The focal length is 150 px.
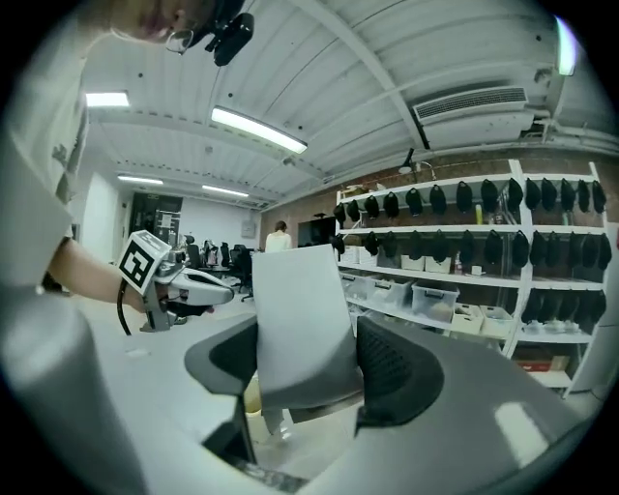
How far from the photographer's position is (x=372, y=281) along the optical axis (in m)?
1.457

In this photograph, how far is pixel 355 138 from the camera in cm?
188.8

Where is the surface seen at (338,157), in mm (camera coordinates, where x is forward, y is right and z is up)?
(2439, 518, 1635)

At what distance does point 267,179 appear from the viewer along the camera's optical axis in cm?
356.1

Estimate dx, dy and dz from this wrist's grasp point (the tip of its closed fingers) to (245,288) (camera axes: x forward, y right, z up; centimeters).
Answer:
(339.6, -169.1, -106.7)

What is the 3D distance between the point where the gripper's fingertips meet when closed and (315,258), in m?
0.046

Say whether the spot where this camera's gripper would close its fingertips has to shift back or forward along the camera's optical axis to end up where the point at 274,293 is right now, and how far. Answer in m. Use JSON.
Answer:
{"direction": "back", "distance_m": 0.019}

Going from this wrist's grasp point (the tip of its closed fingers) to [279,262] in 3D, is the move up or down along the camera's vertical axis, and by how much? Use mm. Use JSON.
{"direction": "up", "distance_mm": 41}

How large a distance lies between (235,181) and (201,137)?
213.8 cm

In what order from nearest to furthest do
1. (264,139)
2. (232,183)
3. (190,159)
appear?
1. (264,139)
2. (190,159)
3. (232,183)

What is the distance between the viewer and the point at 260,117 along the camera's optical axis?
1.531 m

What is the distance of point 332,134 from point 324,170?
114.1cm

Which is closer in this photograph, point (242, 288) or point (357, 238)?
point (357, 238)

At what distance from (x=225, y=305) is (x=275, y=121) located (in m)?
3.154

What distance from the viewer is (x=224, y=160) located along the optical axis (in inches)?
102.59

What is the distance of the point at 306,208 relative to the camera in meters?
3.570

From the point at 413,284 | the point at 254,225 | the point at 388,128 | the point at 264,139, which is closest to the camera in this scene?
the point at 413,284

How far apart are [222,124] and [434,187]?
108.13 inches

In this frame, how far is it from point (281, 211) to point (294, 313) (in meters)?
4.686

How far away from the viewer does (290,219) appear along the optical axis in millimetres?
4100

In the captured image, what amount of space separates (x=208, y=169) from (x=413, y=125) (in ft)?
13.439

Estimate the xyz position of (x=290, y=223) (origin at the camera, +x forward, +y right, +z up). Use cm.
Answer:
(408.6, -57.7, 61.0)

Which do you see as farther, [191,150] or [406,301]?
[191,150]

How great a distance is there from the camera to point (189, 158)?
7.547 feet

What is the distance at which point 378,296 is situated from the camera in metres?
1.452

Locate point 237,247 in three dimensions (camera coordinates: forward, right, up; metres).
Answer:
(3.635, -1.951, -0.072)
